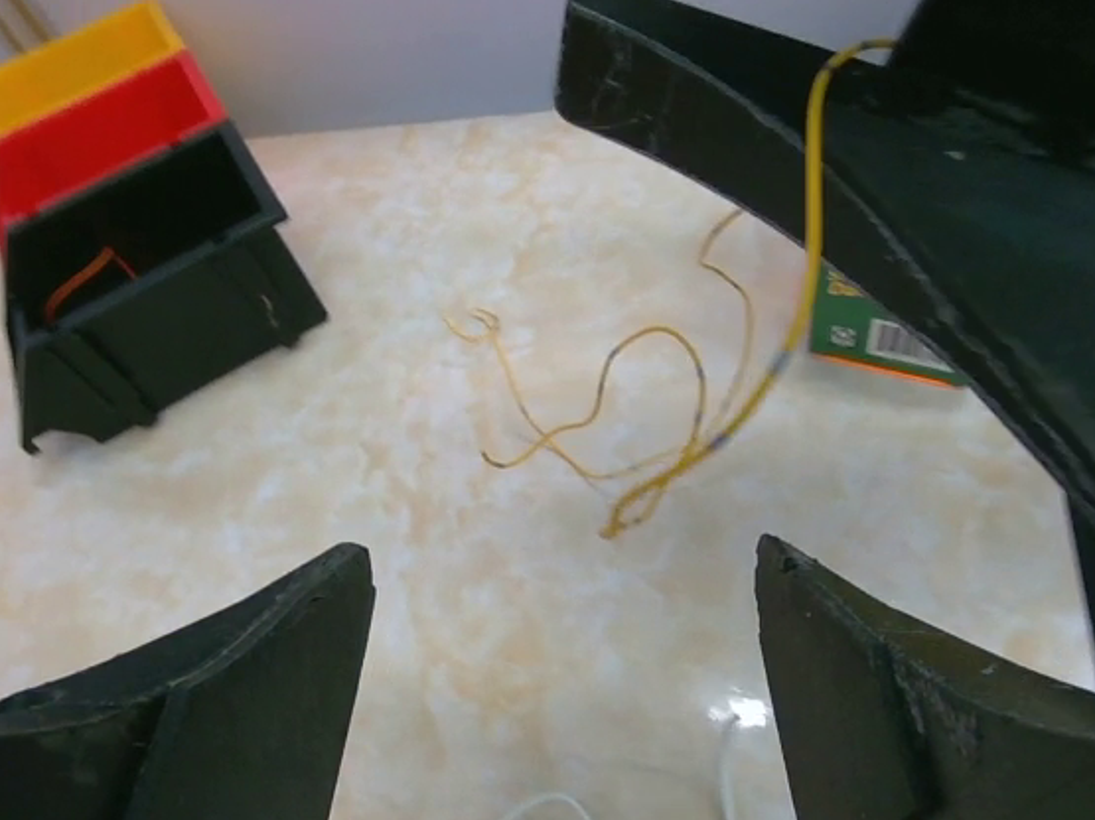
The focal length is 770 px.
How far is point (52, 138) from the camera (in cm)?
50.7
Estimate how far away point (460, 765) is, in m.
0.289
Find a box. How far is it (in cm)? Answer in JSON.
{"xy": [853, 332], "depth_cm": 33.8}
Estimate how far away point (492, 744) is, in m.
0.291
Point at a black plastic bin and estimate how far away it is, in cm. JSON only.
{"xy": [210, 288], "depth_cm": 39.3}
